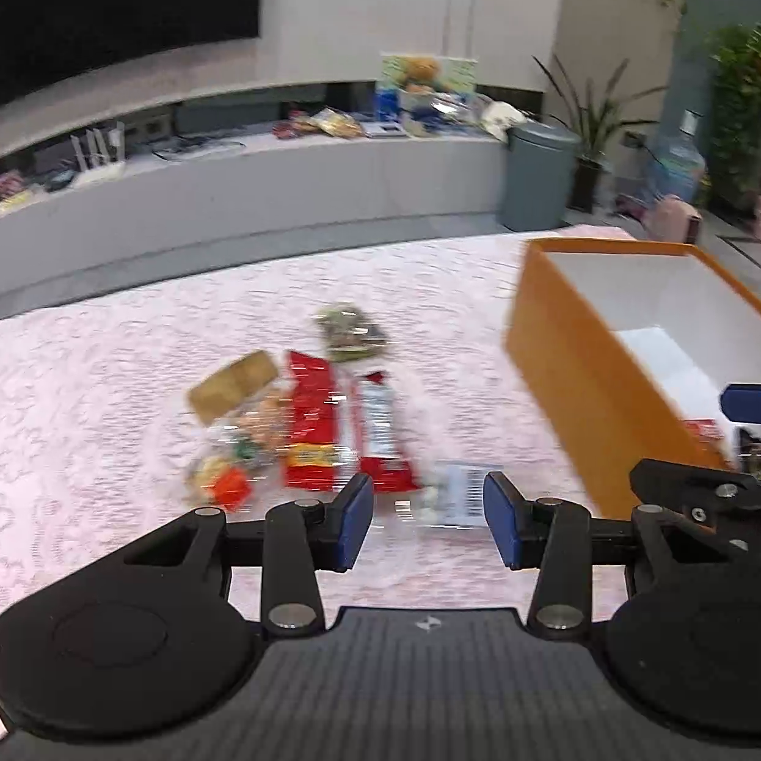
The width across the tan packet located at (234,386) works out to 0.030 meters.
